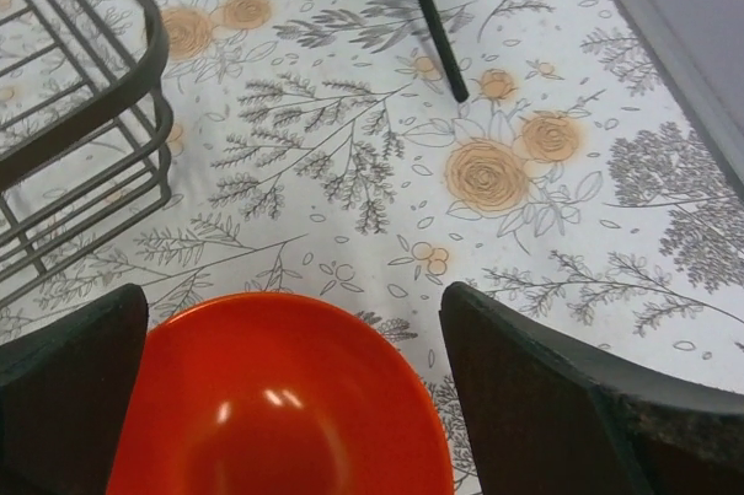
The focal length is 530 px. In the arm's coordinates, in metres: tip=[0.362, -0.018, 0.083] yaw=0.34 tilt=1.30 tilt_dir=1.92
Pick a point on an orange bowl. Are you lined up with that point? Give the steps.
Orange bowl: at (284, 428)
Spot straight below the gripper: (295, 322)
Error right in the image ≈ -0.004 m
Error up in the image ≈ -0.032 m
Image right, in the arm's axes = (cos(yaw), sin(yaw)) = (cos(0.34), sin(0.34)) = (0.943, 0.333)
Image up, in the arm's axes = (-sin(yaw), cos(yaw)) = (-0.333, 0.943)
Move = error right · image right + error up · image up = -0.004 · (0.943, 0.333) + (-0.032) · (-0.333, 0.943) = (0.007, -0.032) m
New position = tip + move = (0.362, -0.018) + (0.007, -0.032) = (0.369, -0.050) m
Length of the move = √(0.007² + (-0.032)²) = 0.033 m
Lined up (within 0.02 m)? 0.033 ≥ 0.02, so no
